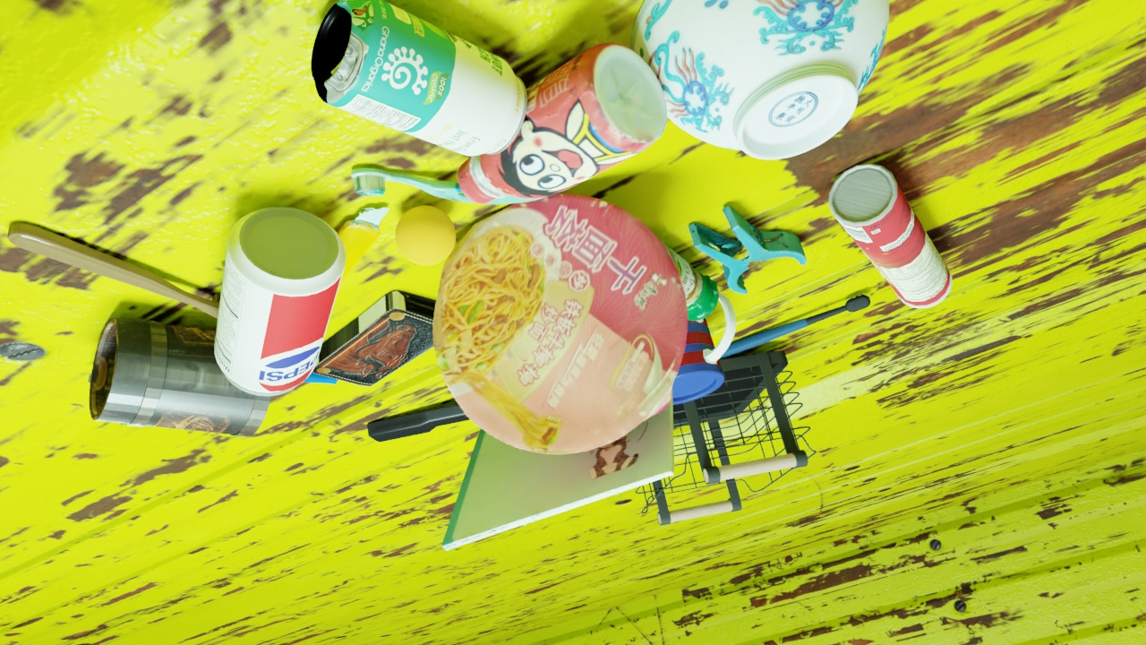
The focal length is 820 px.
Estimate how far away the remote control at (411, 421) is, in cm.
86.8
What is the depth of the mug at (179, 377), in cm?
62.8
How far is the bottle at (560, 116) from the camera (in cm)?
47.1
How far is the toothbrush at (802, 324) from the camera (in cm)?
85.8
